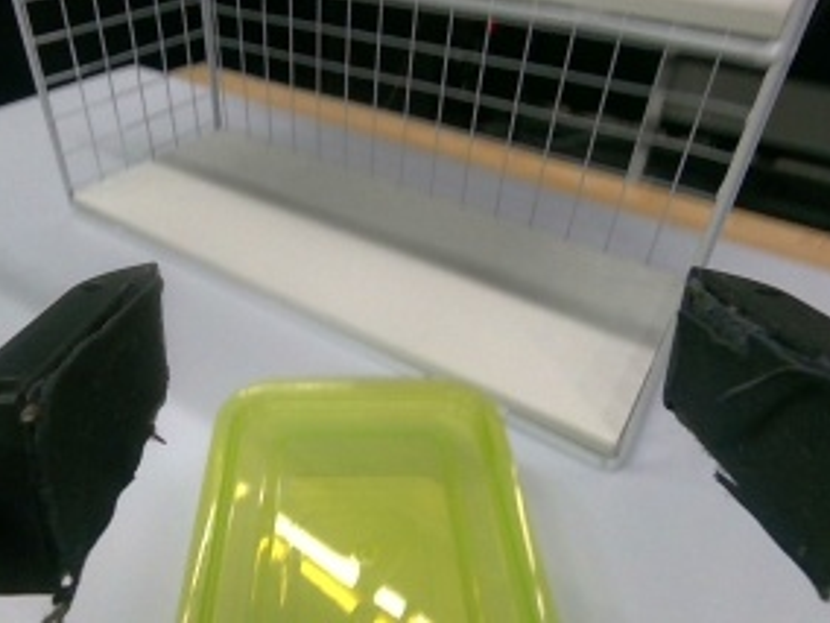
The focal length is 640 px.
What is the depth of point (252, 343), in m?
0.357
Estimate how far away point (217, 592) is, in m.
0.201
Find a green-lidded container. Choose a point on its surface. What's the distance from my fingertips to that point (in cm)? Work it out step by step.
Where the fingertips would meet: pixel (402, 308), depth: about 11.2 cm
Green-lidded container: pixel (360, 527), depth: about 26.0 cm
Ahead = object depth - fingertip depth = 26.0 - 11.2 = 14.8 cm
Right of the fingertips: about -0.5 cm
Down from the fingertips: about 9.9 cm
Distance = sqrt(ahead^2 + right^2 + down^2) = sqrt(14.8^2 + (-0.5)^2 + 9.9^2) = 17.8 cm
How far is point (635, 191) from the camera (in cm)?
50.3
